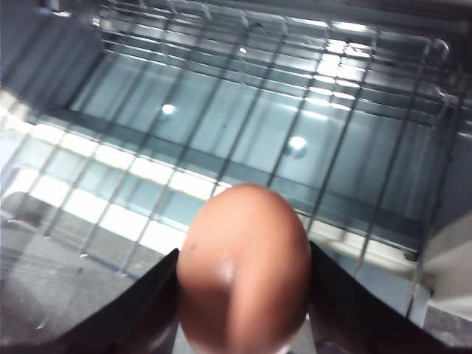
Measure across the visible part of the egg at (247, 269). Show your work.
Actual size ≈ 3.9 cm
Opposite edges: (177, 269), (310, 269)
Size in the image = 310 - 177 = 133 px
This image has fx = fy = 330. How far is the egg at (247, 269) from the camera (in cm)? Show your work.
Distance from the camera = focal length × actual size / size in the image = 330 × 3.9 / 133 = 9.7 cm
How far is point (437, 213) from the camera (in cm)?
17.8
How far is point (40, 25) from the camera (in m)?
0.23
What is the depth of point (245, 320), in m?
0.09
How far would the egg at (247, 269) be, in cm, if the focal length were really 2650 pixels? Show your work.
Distance from the camera = focal length × actual size / size in the image = 2650 × 3.9 / 133 = 77.7 cm
